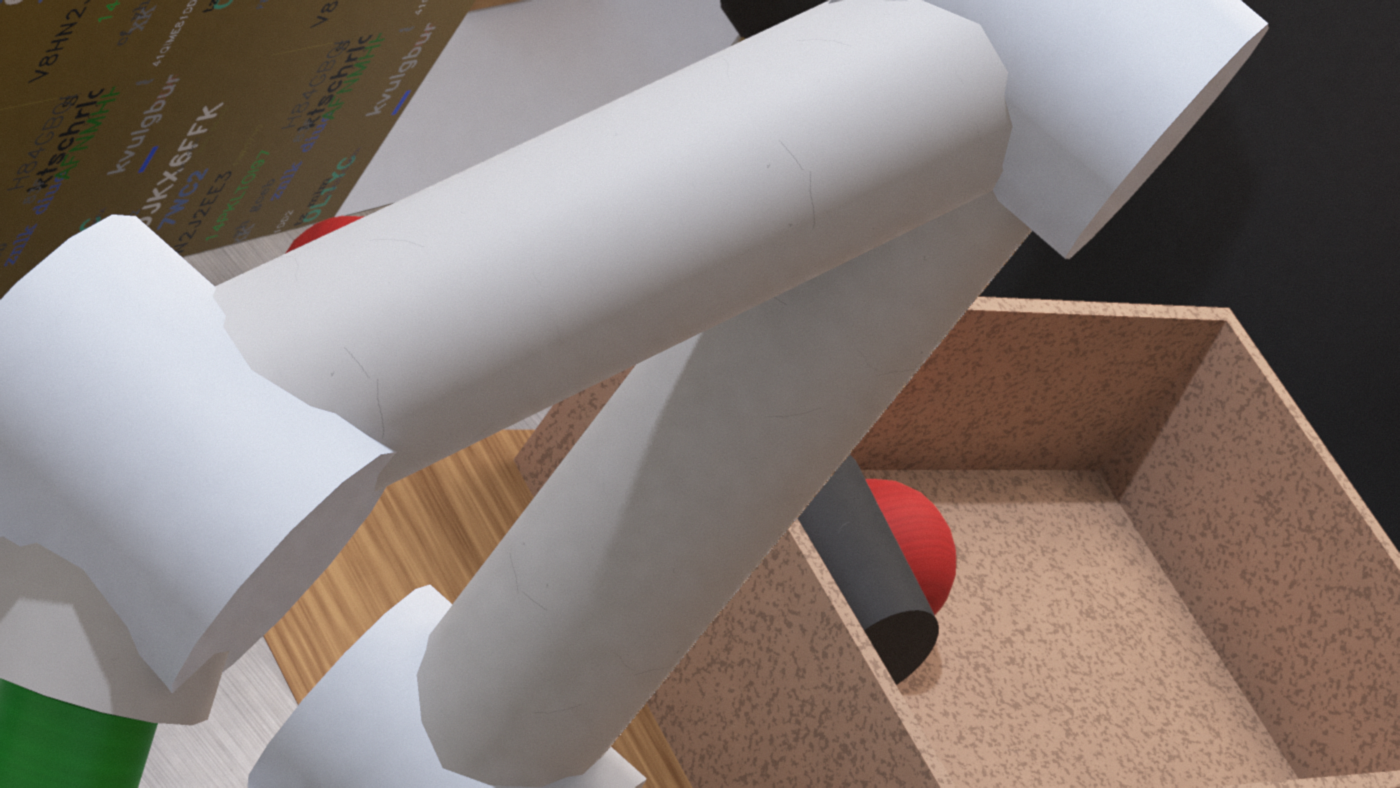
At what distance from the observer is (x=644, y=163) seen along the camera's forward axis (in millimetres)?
1107

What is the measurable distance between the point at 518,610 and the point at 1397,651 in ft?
2.25

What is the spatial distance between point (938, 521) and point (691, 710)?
168mm

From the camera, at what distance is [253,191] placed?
7.136 feet

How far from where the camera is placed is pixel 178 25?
6.416ft

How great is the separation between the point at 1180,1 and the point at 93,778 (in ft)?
1.31

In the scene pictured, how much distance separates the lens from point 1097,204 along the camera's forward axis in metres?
1.14

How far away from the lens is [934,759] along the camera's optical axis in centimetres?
152.2

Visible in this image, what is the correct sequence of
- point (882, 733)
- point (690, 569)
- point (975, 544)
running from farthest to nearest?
point (975, 544) → point (882, 733) → point (690, 569)

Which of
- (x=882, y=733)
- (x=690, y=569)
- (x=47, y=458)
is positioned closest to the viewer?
(x=47, y=458)

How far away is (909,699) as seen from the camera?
174.5cm

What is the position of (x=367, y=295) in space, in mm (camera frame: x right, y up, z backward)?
(-96, 29, -1082)

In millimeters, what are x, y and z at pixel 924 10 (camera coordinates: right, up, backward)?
(68, 117, -1137)

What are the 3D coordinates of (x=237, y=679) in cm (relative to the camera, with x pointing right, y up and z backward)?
(-18.8, -11.6, -152.0)

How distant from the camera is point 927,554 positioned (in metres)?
1.70

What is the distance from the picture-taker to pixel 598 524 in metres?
1.25

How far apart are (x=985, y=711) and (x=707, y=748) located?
8.00 inches

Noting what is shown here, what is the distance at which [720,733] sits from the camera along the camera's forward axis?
1.61 meters

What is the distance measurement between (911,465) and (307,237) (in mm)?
366

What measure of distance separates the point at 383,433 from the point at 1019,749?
73.9cm

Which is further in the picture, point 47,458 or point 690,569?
point 690,569

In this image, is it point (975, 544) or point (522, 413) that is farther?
point (975, 544)
